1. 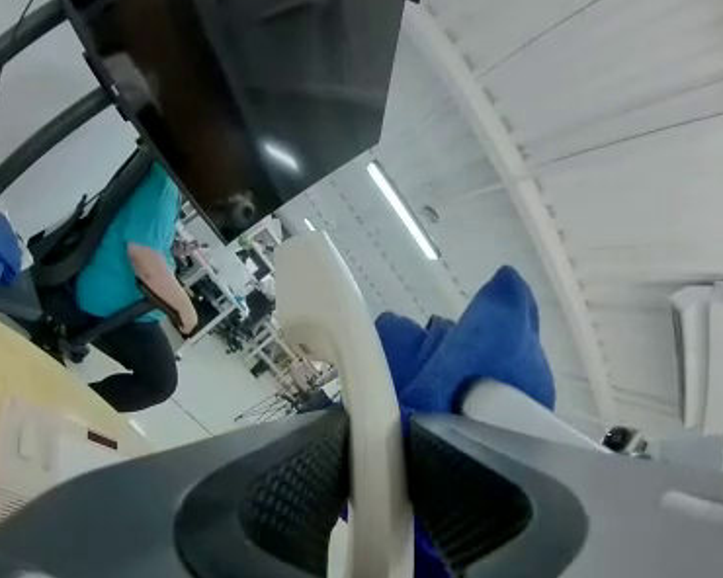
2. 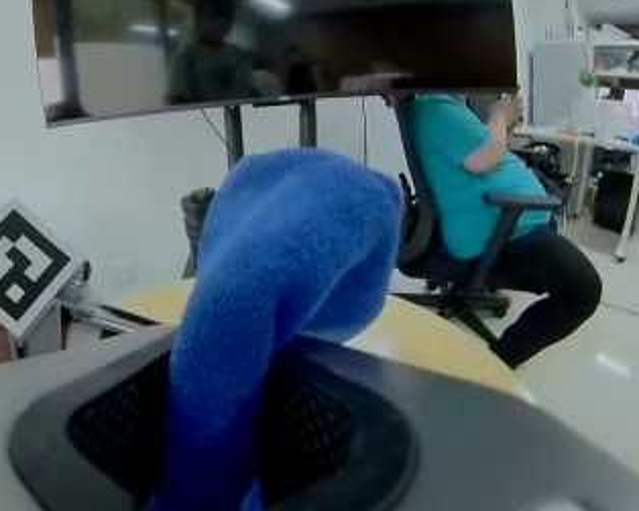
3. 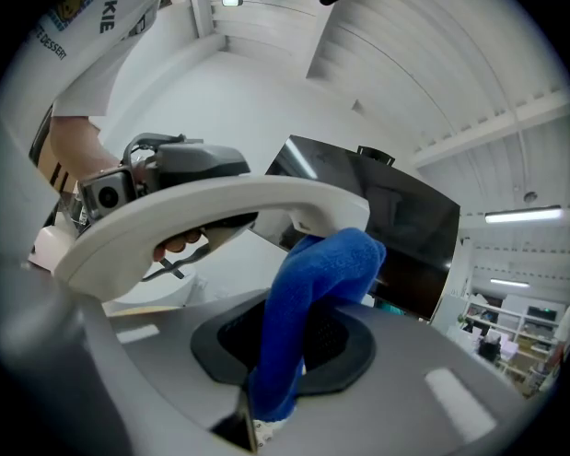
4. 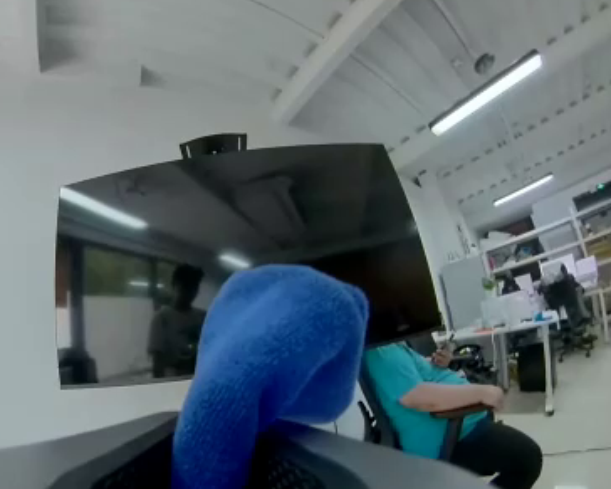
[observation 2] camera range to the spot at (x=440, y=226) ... 1136 mm
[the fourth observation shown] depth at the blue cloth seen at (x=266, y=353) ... 79 mm
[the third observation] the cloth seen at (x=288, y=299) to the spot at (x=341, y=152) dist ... 887 mm
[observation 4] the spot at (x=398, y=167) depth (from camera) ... 3280 mm
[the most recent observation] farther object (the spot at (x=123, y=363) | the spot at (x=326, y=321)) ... The spot at (x=123, y=363)
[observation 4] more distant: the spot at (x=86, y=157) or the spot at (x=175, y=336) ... The spot at (x=86, y=157)
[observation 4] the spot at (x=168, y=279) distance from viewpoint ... 625 mm
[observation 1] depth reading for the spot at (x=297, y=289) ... 117 mm
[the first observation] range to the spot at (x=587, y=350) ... 2269 mm
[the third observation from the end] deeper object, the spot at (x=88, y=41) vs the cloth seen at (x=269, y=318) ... The spot at (x=88, y=41)
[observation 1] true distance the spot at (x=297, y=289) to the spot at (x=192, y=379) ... 2972 mm
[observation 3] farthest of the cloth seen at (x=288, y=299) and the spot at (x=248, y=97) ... The spot at (x=248, y=97)
